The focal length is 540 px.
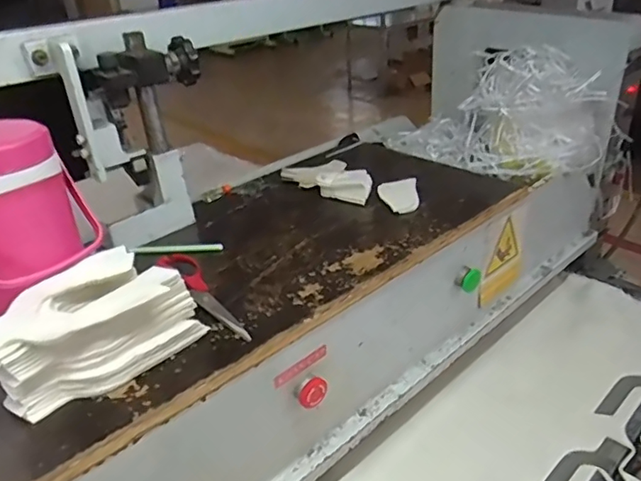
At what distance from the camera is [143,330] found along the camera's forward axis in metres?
0.581

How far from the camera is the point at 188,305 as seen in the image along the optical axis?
0.610 m

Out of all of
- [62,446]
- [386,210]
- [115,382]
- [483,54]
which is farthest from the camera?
[483,54]

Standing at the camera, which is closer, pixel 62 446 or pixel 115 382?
pixel 62 446

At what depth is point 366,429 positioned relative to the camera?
30.52 inches

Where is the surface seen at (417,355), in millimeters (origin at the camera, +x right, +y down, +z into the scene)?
(152, 178, 833)

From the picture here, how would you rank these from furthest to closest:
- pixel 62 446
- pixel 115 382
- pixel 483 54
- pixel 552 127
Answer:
pixel 483 54, pixel 552 127, pixel 115 382, pixel 62 446

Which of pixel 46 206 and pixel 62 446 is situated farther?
pixel 46 206

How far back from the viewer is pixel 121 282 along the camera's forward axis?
2.023ft

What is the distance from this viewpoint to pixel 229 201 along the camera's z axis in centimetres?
95.7

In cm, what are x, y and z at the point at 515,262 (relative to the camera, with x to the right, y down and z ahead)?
(34.7, 3.9, 94.7)

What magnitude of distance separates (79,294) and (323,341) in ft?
0.918

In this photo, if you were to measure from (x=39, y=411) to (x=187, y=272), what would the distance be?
23.9 centimetres

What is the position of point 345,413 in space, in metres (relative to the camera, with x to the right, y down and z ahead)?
(0.036, 0.245, 0.765)

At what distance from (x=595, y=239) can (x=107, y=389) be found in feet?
3.346

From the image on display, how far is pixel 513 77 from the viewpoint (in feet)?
3.345

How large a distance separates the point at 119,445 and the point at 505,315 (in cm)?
69.3

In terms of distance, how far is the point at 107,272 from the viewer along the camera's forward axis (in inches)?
23.99

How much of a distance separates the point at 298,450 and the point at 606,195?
2.725 feet

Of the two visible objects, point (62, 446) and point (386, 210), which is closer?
point (62, 446)

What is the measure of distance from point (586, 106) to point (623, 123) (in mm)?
141

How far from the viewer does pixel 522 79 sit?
0.993 meters

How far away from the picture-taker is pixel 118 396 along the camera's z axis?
557 mm
